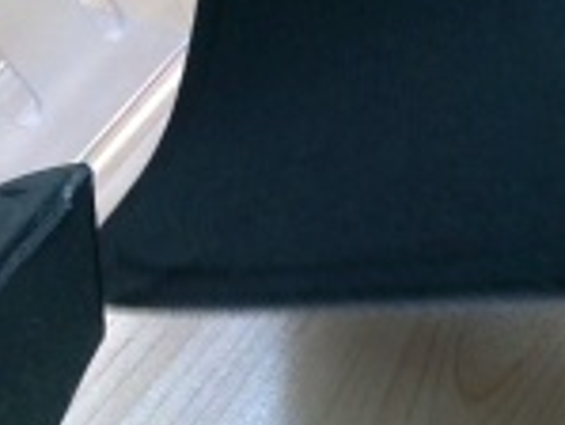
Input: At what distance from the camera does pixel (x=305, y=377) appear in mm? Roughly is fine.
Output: Roughly 206 mm
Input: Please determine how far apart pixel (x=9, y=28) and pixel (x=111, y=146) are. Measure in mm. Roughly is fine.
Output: Roughly 56 mm
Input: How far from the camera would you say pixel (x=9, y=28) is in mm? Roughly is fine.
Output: Roughly 222 mm
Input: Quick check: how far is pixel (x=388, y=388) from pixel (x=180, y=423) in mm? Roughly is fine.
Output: Roughly 52 mm
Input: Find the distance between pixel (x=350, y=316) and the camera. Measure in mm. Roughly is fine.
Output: Roughly 213 mm
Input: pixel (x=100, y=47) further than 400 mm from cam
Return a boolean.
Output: False
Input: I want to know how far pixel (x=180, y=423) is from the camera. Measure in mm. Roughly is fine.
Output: Roughly 207 mm
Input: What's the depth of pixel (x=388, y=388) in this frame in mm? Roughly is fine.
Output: Roughly 199 mm
